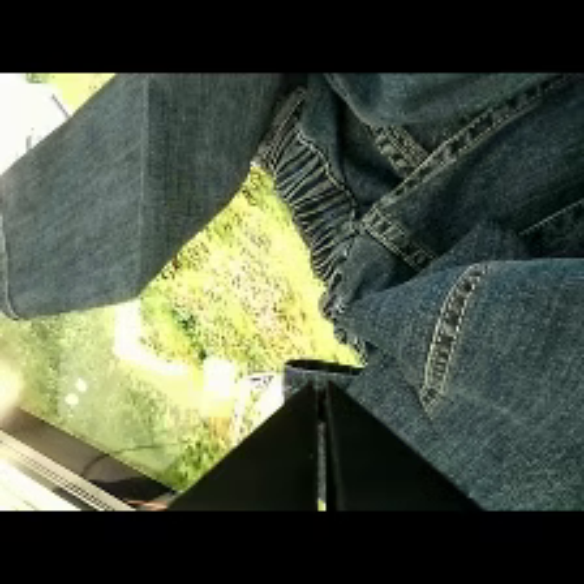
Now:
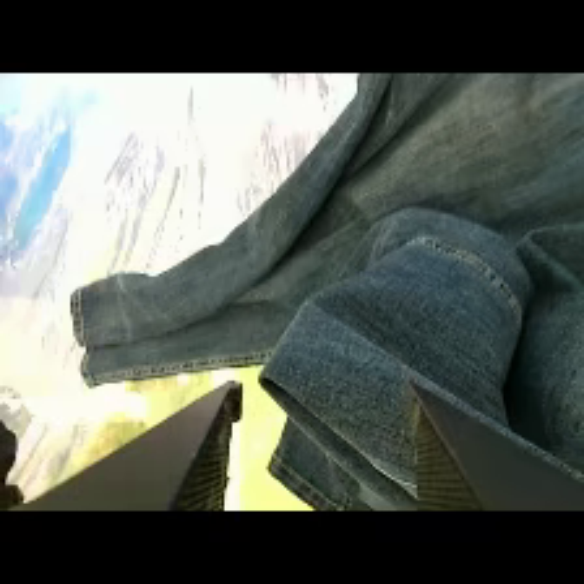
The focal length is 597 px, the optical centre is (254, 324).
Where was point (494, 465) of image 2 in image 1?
on the gripper
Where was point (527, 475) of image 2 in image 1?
on the gripper
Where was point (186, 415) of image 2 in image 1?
on the gripper
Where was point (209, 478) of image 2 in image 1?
on the gripper
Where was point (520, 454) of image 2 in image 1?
on the gripper
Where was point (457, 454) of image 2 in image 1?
on the gripper
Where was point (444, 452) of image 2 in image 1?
on the gripper
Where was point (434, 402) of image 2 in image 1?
on the gripper
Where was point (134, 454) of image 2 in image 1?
on the gripper
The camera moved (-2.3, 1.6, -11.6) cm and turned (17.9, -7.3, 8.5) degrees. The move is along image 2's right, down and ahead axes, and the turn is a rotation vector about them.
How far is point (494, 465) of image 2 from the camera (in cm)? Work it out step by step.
Match in image 1: it moves with the camera, so can't triangulate
Estimated depth ~ 11.4 cm
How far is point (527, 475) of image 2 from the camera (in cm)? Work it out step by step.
Match in image 1: it moves with the camera, so can't triangulate
Estimated depth ~ 10.9 cm
